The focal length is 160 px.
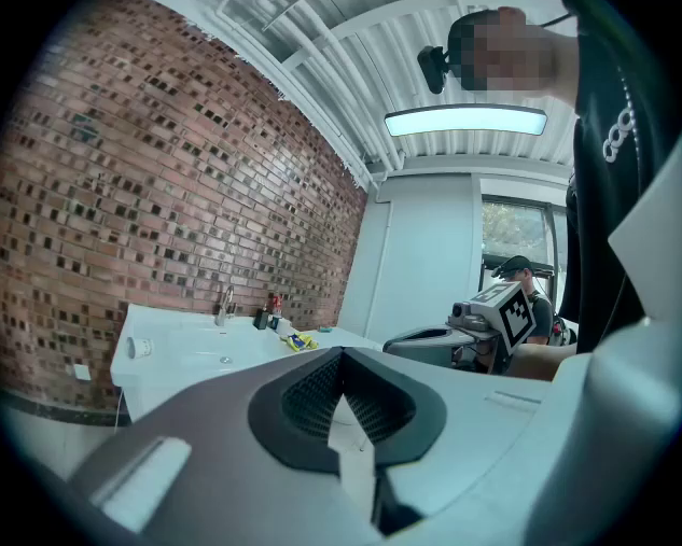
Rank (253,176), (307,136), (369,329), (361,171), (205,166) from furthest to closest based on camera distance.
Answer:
(361,171), (369,329), (307,136), (253,176), (205,166)

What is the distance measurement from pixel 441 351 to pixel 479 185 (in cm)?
217.8

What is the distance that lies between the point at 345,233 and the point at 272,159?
1075 mm

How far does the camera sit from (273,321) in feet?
3.565

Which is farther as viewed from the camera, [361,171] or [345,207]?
[361,171]

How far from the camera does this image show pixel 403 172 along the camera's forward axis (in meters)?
1.809

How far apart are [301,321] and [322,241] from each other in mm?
783

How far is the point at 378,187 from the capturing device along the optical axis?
6.684 ft

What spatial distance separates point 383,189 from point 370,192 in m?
0.191

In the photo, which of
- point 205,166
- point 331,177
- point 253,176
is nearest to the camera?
point 205,166

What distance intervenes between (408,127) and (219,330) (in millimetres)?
1950

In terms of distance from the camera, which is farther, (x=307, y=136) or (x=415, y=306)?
(x=415, y=306)

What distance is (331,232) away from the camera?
1626 mm

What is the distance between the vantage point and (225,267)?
0.865 m

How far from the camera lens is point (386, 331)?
1639 mm

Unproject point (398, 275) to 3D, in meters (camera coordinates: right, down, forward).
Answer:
(0.617, 0.025, 1.707)

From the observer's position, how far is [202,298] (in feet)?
2.515

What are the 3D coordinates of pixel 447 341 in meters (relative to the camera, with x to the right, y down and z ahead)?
(0.119, 0.078, 0.157)

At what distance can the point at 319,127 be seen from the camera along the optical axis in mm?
1194

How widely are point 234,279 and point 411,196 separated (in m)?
2.024

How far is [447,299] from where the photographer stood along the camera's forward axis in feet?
4.588

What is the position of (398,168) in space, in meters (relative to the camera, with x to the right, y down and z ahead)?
(0.693, -1.271, 1.715)

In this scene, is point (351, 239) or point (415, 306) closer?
point (415, 306)
